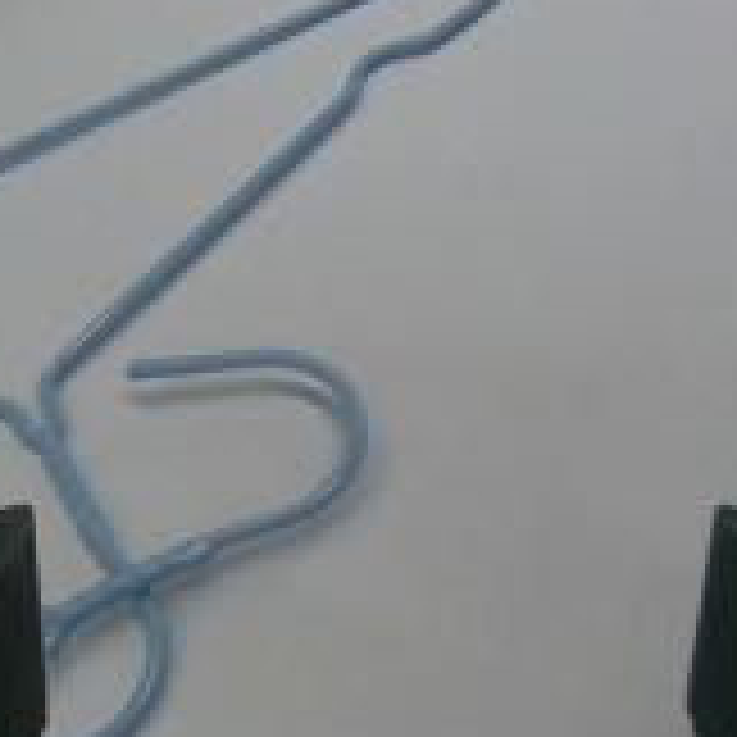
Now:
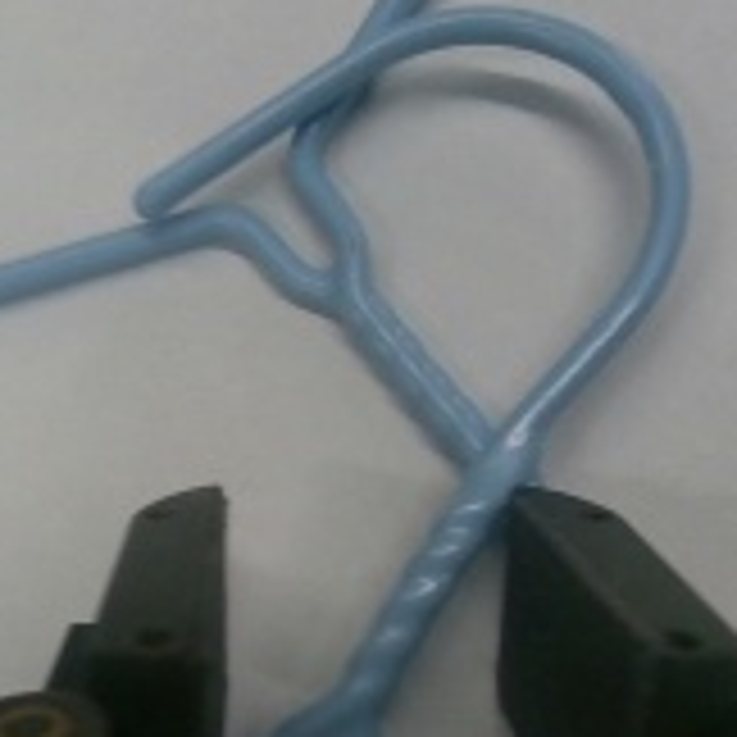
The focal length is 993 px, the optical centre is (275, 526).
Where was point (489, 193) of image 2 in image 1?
[131, 407]
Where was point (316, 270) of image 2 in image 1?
[40, 433]
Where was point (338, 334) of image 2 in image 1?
[43, 464]
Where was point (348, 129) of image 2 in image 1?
[76, 374]
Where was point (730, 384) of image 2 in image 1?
[214, 497]
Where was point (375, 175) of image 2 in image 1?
[82, 394]
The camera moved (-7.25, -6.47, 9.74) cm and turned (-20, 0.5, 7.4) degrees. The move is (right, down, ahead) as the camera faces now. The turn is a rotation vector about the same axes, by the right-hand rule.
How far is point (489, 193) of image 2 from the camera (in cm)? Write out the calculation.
Same point in image 1: (131, 407)
Lens distortion: small
With the camera's turn undone = (131, 407) rotated by (20, -0.5, -7.4) degrees = (66, 48)
Disparity in x = 66 - 489 = -423 px
Pixels from centre = 66 - 275 = -209 px
Depth = (focal length * move right - pixels from centre * move ahead) / disparity = (993 * (-7.25) - (-209) * 9.74) / (-423) = (-7199.25 - (-2035.66)) / (-423) = -5163.59 / (-423) = 12.2 cm
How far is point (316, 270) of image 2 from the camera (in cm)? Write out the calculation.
Same point in image 1: (40, 433)
Lens distortion: small
With the camera's turn undone = (40, 433) rotated by (20, -0.5, -7.4) degrees = (-27, 93)
Disparity in x = -27 - 316 = -343 px
Pixels from centre = -27 - 275 = -302 px
Depth = (focal length * move right - pixels from centre * move ahead) / disparity = (993 * (-7.25) - (-302) * 9.74) / (-343) = (-7199.25 - (-2941.48)) / (-343) = -4257.77 / (-343) = 12.4 cm
